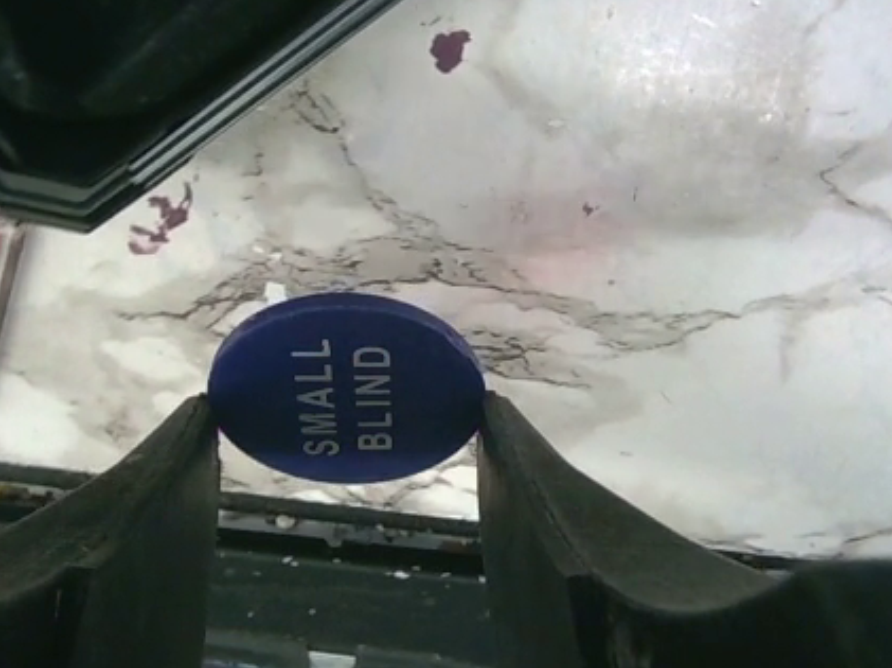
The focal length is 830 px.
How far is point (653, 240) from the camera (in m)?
0.199
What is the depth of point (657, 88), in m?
0.180
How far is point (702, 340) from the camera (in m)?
0.213
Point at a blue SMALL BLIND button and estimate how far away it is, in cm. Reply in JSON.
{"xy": [333, 387], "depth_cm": 13.8}
